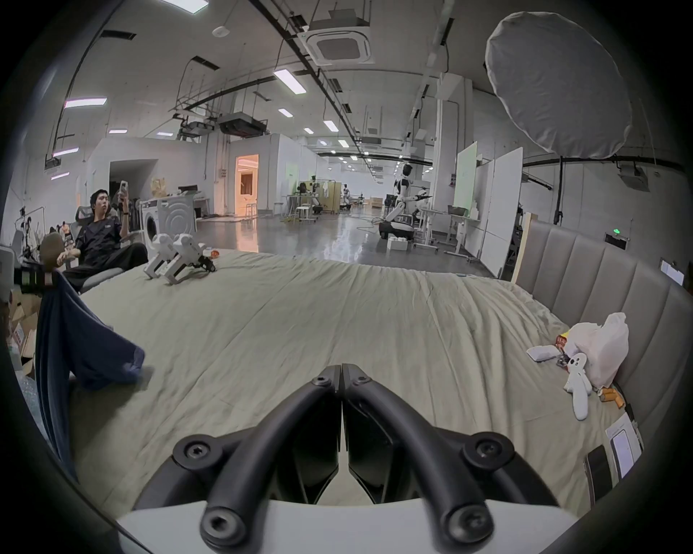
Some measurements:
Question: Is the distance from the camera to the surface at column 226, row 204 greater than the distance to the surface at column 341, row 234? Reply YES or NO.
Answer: YES

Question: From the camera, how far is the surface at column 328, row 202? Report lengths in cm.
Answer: approx. 649 cm

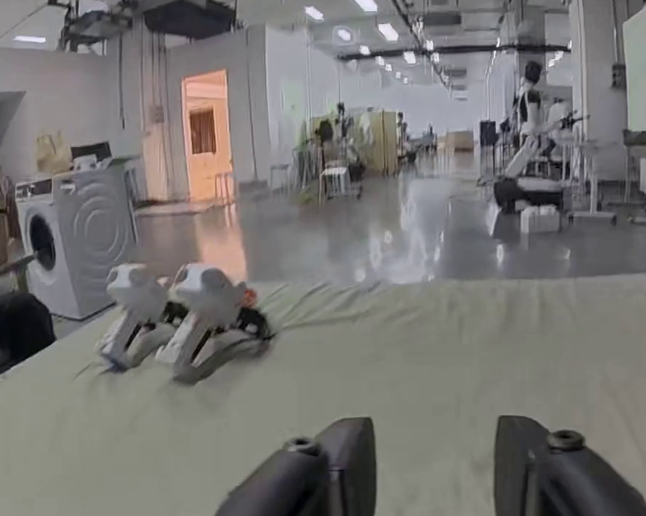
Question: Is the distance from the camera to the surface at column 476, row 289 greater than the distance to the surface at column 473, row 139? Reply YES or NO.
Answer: NO

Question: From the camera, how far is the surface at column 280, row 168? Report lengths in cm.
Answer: approx. 677 cm

